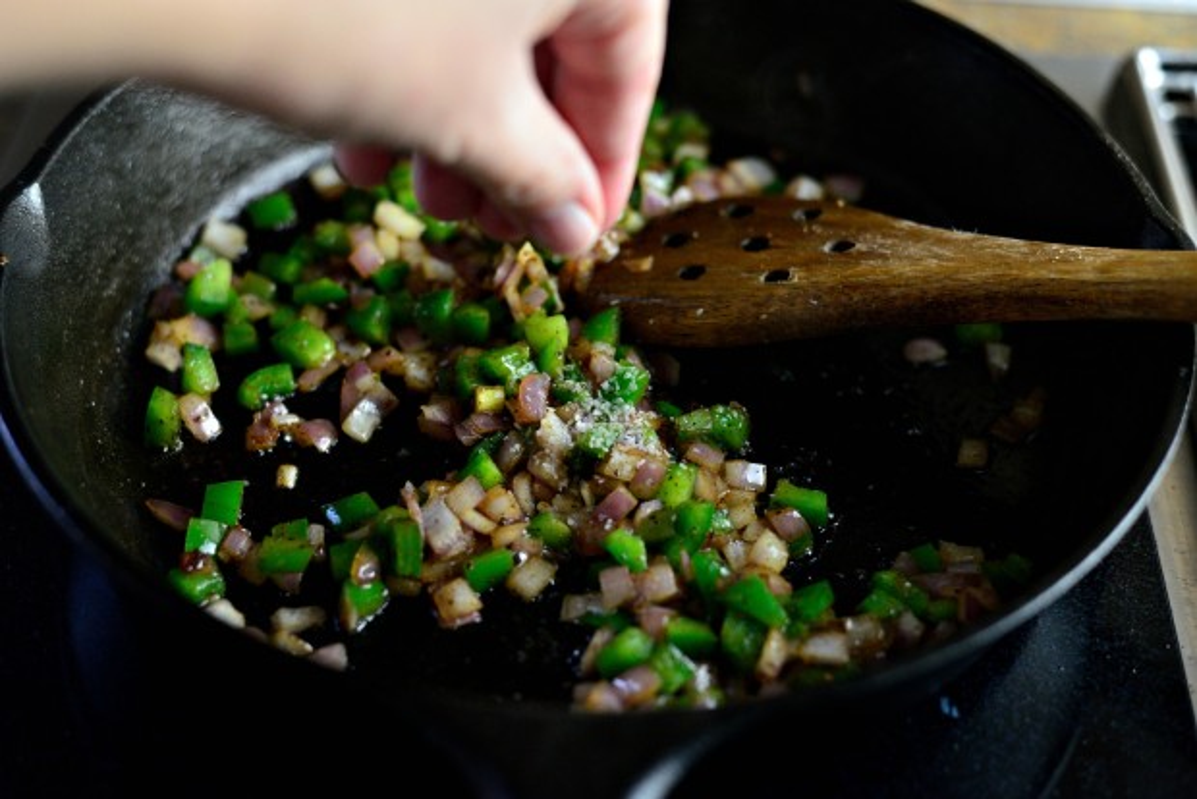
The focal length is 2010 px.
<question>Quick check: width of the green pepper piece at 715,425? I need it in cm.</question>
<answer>0.9 cm</answer>
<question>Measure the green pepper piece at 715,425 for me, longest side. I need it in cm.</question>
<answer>1.7 cm</answer>
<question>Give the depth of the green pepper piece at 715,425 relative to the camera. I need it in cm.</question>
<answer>46.4 cm</answer>
